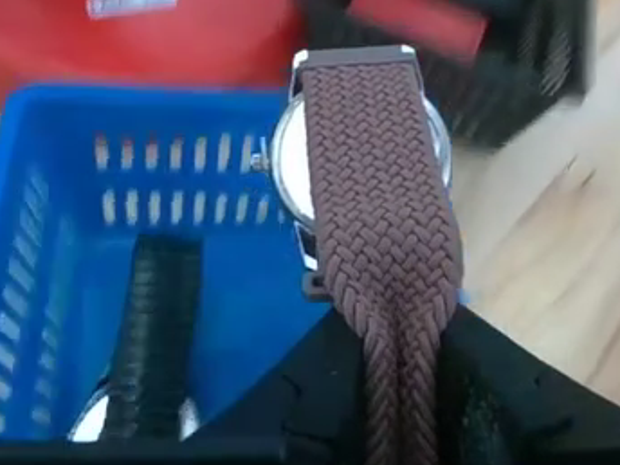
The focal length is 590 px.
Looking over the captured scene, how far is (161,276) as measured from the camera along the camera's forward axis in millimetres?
163

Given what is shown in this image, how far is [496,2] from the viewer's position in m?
0.287

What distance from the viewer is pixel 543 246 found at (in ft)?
0.751

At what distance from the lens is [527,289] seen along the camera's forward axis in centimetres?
21.8

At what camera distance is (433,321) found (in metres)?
0.088

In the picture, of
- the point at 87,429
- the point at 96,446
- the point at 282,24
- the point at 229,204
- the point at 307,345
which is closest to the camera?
the point at 96,446

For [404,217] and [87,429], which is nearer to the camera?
[404,217]

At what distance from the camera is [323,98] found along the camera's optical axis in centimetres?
10.3

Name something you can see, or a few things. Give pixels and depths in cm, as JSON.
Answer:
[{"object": "black watch", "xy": [148, 327], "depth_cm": 15.7}, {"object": "blue tray", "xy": [31, 246], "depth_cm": 15.7}, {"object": "brown braided watch strap", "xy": [373, 191], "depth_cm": 9.4}]

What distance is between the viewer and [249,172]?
0.182 m

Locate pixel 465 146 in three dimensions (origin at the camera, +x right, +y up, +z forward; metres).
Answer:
(0.068, 0.037, 0.249)

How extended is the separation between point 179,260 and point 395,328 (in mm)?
94

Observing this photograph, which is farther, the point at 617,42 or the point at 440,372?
the point at 617,42

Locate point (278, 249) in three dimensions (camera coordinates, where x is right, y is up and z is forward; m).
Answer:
(-0.011, -0.006, 0.206)

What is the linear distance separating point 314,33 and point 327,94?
11.6 cm

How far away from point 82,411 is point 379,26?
0.154 metres

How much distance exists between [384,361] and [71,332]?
4.96 inches

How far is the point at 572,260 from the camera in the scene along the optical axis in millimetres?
228
